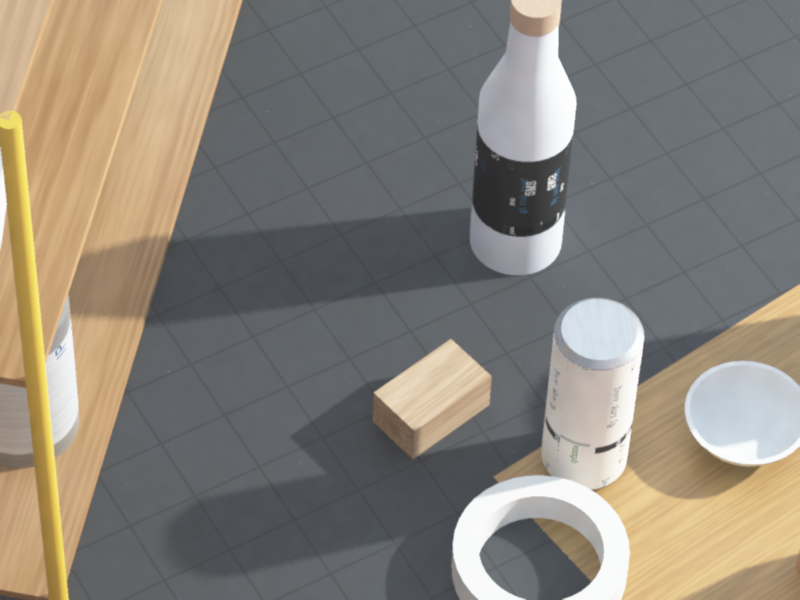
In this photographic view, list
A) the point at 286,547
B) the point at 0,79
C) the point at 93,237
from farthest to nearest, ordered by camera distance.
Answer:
the point at 93,237
the point at 286,547
the point at 0,79

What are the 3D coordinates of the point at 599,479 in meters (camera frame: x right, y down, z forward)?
(0.122, 0.110, 2.049)

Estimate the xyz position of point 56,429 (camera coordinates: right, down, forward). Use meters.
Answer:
(-0.209, 0.079, 2.037)

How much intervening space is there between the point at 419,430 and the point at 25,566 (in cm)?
25.4

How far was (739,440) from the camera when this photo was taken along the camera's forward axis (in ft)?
6.833

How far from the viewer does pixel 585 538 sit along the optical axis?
2.040 meters

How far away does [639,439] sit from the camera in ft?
6.845

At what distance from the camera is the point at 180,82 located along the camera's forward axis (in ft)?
7.372

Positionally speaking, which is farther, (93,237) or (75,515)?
(93,237)

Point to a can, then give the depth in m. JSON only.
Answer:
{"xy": [591, 392], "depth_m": 1.975}

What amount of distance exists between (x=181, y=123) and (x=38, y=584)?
37.1cm

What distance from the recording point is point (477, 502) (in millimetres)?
2025

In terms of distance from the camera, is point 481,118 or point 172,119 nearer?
point 481,118

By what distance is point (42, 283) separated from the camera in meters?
1.863

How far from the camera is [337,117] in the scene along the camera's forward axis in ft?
7.350

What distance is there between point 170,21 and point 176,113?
0.083m

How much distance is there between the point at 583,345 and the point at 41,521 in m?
0.332

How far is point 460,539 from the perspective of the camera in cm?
200.9
